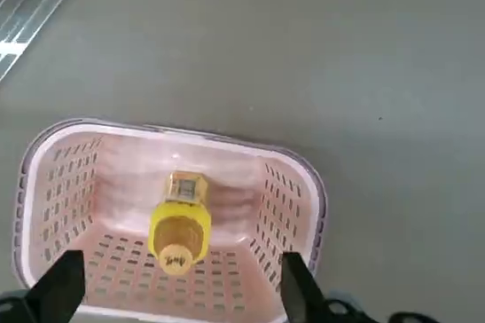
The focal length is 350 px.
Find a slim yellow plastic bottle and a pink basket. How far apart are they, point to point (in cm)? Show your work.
Slim yellow plastic bottle: pixel (180, 224), depth: about 32.2 cm
Pink basket: pixel (93, 176), depth: about 48.0 cm
Gap across the image: about 13.5 cm
Depth gap = 48.0 - 32.2 = 15.8 cm
Straight-line distance = sqrt(gap across the image^2 + depth gap^2) = sqrt(13.5^2 + 15.8^2) = 20.8 cm
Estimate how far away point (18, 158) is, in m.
0.498
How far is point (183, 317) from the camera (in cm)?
35.7
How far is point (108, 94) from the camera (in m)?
0.488
